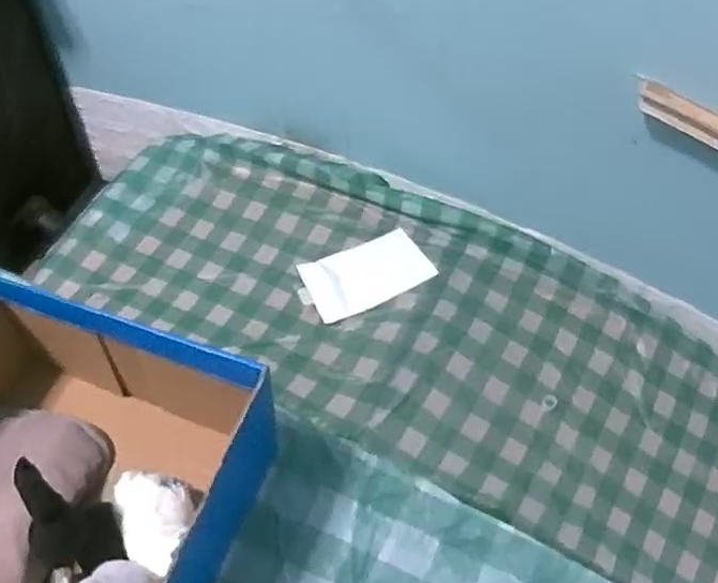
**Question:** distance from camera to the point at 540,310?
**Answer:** 97.3cm or so.

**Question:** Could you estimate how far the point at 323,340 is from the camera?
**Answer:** Roughly 93.5cm from the viewpoint.

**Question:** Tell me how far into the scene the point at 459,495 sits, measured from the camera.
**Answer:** It's about 77.8cm away.

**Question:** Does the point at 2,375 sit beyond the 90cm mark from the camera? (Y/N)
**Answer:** N

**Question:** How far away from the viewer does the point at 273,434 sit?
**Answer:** 43.2cm or so.

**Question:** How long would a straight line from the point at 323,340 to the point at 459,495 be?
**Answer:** Straight line: 29.5cm.

